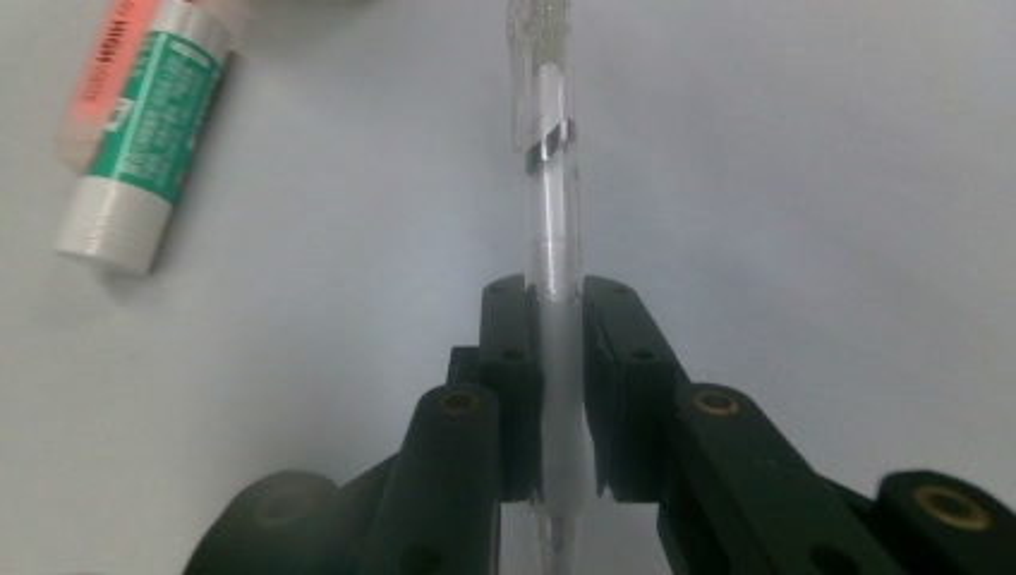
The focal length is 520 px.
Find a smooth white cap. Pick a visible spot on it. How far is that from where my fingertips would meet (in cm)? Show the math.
Where the fingertips would meet: at (548, 317), depth ≈ 11.2 cm
Smooth white cap: at (118, 214), depth ≈ 16.4 cm
Ahead = object depth − fingertip depth = 16.4 − 11.2 = 5.2 cm
Right of the fingertips ≈ -13.2 cm
Down from the fingertips ≈ -2.9 cm
Total distance = √(ahead² + right² + down²) = √(5.2² + (-13.2)² + (-2.9)²) = 14.5 cm
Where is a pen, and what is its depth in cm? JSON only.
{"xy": [566, 501], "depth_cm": 8.4}
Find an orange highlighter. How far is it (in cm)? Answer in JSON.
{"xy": [113, 51], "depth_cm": 19.2}
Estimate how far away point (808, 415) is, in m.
0.14
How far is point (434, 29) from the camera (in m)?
0.20
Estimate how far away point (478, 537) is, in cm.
4.8
